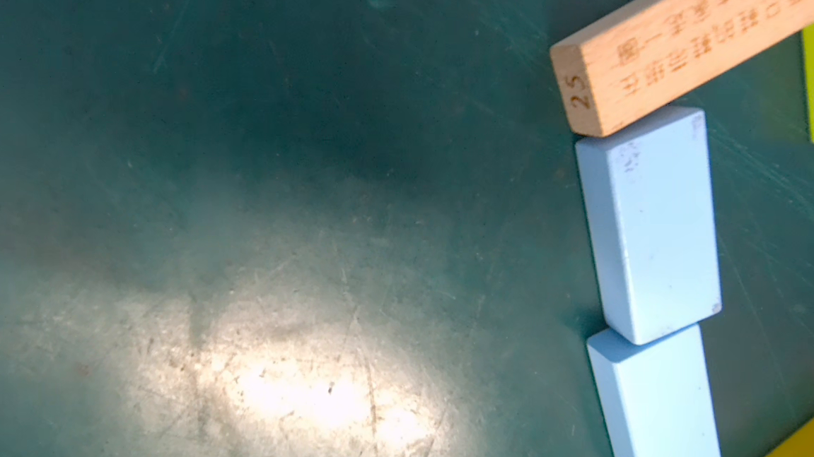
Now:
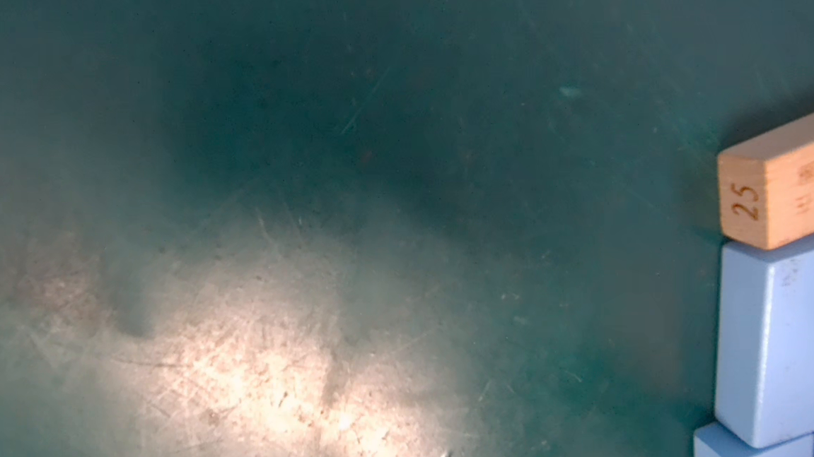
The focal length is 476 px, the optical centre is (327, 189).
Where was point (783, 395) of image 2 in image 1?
[655, 287]
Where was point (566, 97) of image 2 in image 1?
[376, 10]
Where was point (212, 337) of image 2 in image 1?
[66, 290]
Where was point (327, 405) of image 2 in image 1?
[196, 348]
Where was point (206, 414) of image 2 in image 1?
[75, 367]
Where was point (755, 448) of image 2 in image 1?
[638, 344]
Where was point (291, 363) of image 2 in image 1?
[150, 308]
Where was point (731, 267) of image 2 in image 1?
[584, 163]
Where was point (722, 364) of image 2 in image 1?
[599, 266]
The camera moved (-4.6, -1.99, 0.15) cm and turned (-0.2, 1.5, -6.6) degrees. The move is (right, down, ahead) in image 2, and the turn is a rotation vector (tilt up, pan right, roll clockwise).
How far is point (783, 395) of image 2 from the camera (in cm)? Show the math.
Match in image 1: (655, 287)
Lens distortion: small, but non-square pixels can throw off triangulation
Estimated depth ≈ 14.0 cm
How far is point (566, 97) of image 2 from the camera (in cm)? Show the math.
Match in image 1: (376, 10)
Lens distortion: small, but non-square pixels can throw off triangulation
Estimated depth ≈ 11.9 cm
